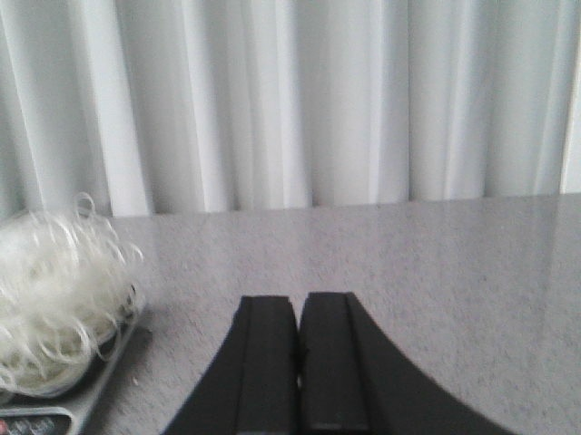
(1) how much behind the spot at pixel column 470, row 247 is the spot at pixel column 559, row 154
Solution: The spot at pixel column 559, row 154 is farther from the camera than the spot at pixel column 470, row 247 by 15.6 cm.
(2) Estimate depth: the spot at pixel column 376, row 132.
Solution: The depth at the spot at pixel column 376, row 132 is 70.3 cm.
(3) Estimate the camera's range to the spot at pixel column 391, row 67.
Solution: The range from the camera to the spot at pixel column 391, row 67 is 67.2 cm.
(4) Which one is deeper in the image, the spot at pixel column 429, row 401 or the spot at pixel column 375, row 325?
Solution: As for the spot at pixel column 375, row 325 and the spot at pixel column 429, row 401, the farther away is the spot at pixel column 375, row 325.
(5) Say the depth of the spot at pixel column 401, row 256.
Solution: The spot at pixel column 401, row 256 sits 53.3 cm from the camera.
